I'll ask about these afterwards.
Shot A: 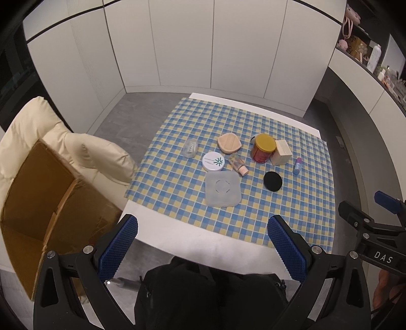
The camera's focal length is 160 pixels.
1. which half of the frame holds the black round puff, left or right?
Right.
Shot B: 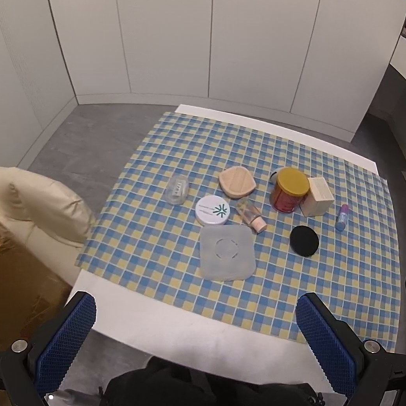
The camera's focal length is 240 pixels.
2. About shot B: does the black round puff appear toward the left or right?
Right.
